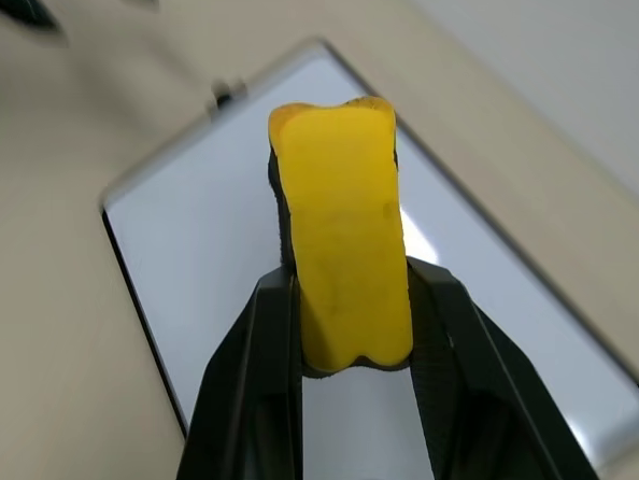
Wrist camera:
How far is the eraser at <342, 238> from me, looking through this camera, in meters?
0.085 m
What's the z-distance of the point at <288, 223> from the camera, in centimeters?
8.8 cm
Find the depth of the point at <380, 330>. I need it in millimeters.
84 mm
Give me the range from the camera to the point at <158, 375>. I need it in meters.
0.226 m
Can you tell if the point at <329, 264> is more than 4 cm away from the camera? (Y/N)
Y
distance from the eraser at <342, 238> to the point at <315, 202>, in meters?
0.009 m
